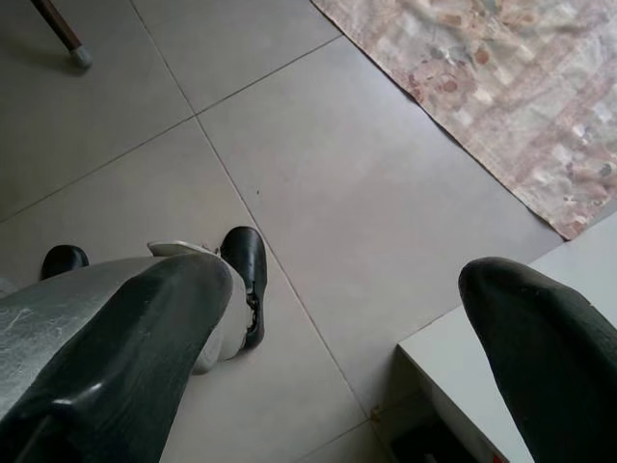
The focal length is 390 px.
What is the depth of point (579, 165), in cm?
67.9
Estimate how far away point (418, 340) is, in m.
0.64
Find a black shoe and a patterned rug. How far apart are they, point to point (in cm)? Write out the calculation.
Black shoe: at (243, 250), depth ≈ 62.3 cm
Patterned rug: at (517, 76), depth ≈ 67.7 cm
Difference across the image ≈ 55.7 cm
Depth difference = 67.7 − 62.3 = 5.4 cm
Straight-line distance = √(difference across the image² + depth difference²) = √(55.7² + 5.4²) = 56.0 cm
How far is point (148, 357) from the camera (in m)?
0.06
